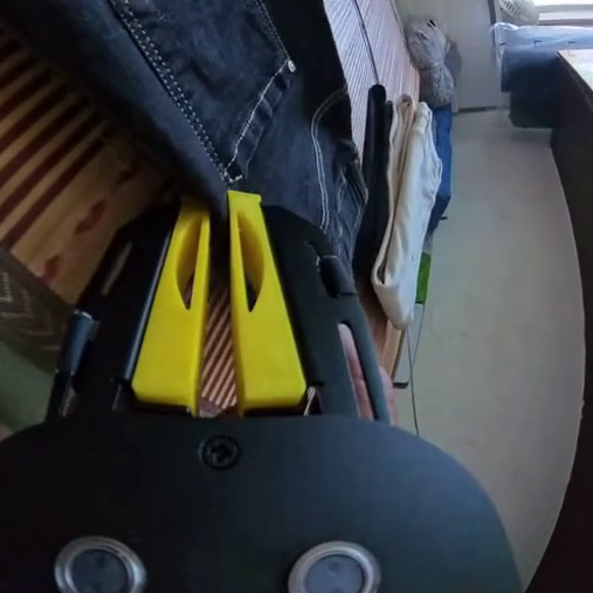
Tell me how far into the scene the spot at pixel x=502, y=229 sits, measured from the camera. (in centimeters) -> Approx. 173.2 centimeters.
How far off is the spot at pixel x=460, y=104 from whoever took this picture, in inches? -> Approx. 84.4 inches.
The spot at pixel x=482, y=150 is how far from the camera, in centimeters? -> Approx. 198.3 centimeters.
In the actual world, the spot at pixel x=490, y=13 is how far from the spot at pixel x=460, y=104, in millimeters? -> Approx. 765 millimeters.
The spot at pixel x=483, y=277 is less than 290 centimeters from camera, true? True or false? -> True.
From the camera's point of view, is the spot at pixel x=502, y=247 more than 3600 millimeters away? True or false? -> False.
